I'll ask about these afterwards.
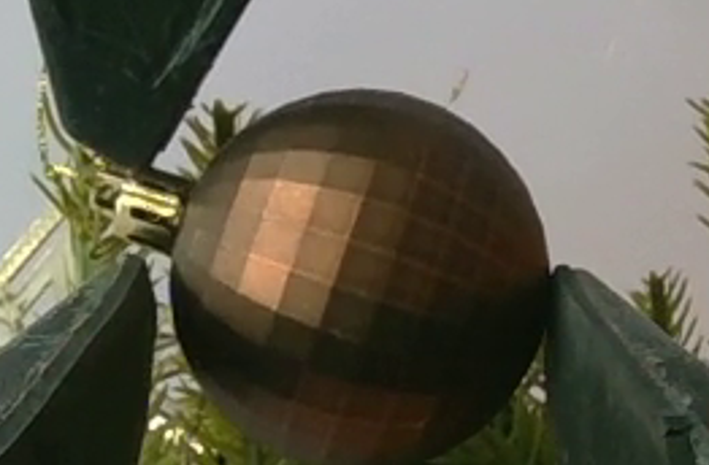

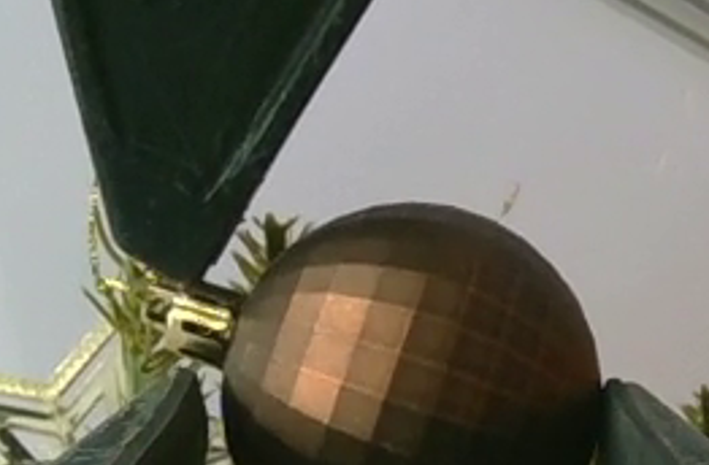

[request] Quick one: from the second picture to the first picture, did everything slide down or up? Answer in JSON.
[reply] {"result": "up"}
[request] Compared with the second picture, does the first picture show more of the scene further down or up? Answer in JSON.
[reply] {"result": "down"}
